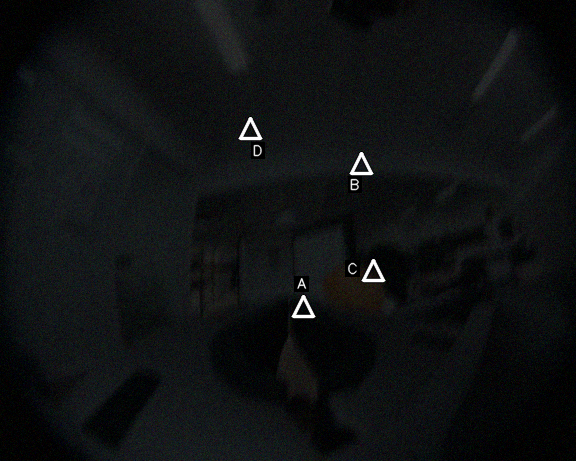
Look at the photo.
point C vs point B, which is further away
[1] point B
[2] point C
[1]
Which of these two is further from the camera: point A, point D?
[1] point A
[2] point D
[2]
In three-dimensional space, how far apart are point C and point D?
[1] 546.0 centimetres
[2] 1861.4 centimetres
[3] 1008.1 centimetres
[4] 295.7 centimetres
[4]
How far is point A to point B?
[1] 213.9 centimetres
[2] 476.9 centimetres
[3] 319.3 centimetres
[1]
